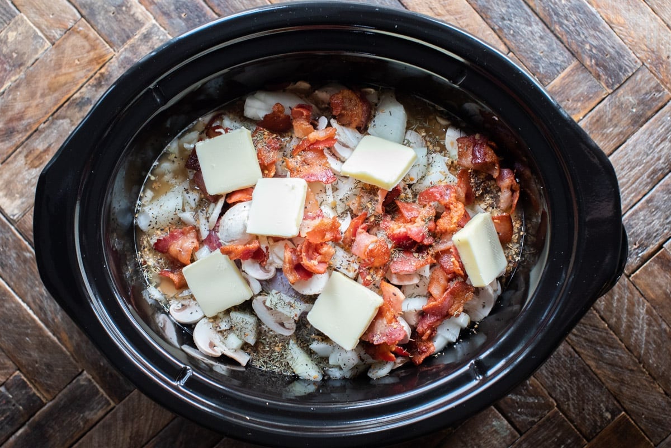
Q1. camera to the crispy bacon piece at (311, 167) distance pls
A1. Close to 463 mm.

Q2. I want to know how far the butter pat at (344, 310) is from the camera.
A2. 448 mm, roughly.

Q3. how far apart the crispy bacon piece at (311, 167) and the mushroom slice at (273, 317)
A3. Roughly 101 mm in a straight line.

Q4. the camera and the point at (288, 84) less than 900 mm apart? Write 1 for yes and 0 for no.
A4. 1

Q5. Is distance camera to the mushroom slice at (273, 317) smaller than 1000 mm? Write 1 for yes and 0 for no.
A5. 1

Q6. What's the z-distance of the point at (567, 352) from the camera?
A6. I'd say 514 mm.

